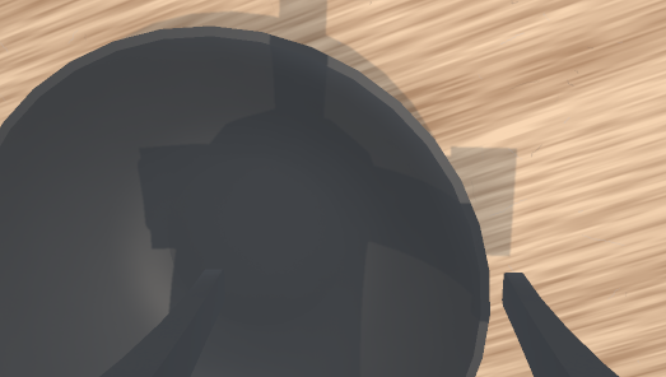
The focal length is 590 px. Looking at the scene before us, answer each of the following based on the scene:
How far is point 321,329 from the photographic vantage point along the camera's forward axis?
0.252 meters

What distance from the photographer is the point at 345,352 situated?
0.246 m

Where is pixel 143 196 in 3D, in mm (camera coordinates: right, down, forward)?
(-77, 3, 244)

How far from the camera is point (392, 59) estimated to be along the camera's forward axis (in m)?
0.223

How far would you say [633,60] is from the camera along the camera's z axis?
0.699 feet

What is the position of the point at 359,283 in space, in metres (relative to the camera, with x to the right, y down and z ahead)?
(0.011, 0.039, 0.245)

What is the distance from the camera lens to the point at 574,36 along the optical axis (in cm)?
21.3

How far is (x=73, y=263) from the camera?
0.779 feet

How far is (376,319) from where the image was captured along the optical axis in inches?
9.46

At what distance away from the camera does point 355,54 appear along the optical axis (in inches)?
8.84
